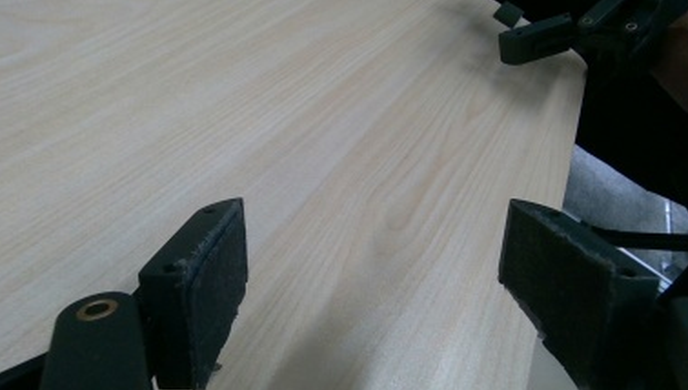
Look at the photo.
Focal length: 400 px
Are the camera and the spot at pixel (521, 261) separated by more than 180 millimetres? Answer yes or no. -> No.
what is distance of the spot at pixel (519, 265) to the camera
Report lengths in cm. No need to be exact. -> Roughly 9 centimetres.
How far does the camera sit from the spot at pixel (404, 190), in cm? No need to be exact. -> 18 centimetres or so.
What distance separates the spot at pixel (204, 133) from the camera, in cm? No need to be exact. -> It's roughly 16 centimetres from the lens.
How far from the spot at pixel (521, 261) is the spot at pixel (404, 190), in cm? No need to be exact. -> About 9 centimetres apart.
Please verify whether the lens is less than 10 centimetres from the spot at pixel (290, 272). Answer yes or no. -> No.
